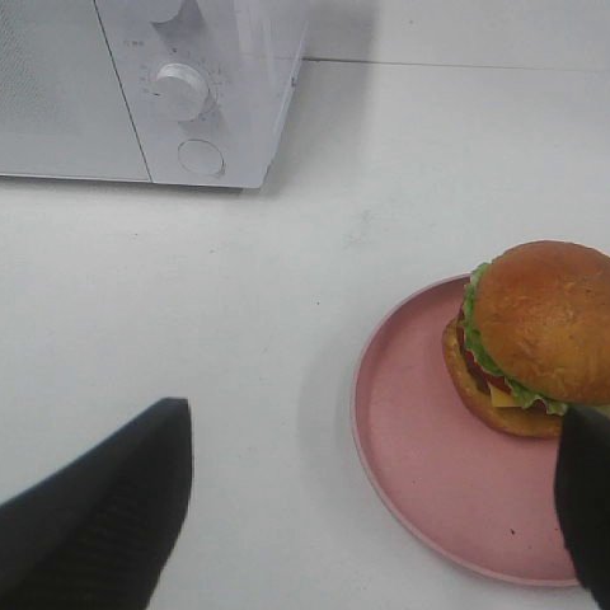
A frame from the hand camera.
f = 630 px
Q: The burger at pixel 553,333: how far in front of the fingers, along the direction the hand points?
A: ~180 millimetres
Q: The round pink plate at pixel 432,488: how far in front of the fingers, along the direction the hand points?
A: ~192 millimetres
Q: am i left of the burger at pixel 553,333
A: yep
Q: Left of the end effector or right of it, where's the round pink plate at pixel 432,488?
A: right
